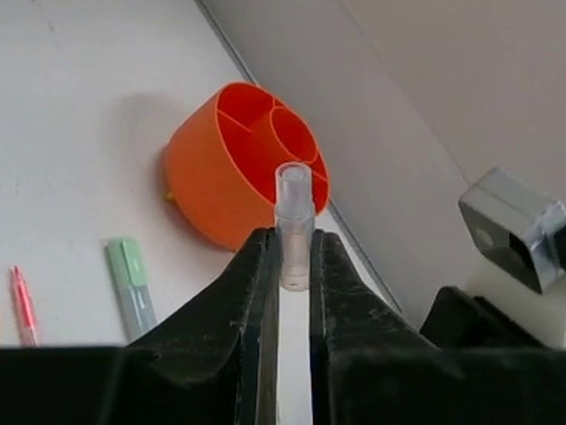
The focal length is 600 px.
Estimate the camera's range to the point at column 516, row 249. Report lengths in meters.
0.232 meters.
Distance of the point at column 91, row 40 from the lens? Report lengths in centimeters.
59.5 centimeters.
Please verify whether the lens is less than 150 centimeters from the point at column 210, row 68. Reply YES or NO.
YES.
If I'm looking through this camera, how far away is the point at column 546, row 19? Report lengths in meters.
0.671 meters.
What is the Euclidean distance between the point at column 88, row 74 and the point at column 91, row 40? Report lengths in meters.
0.048 meters.
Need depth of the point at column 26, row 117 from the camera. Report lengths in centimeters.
49.3 centimeters.
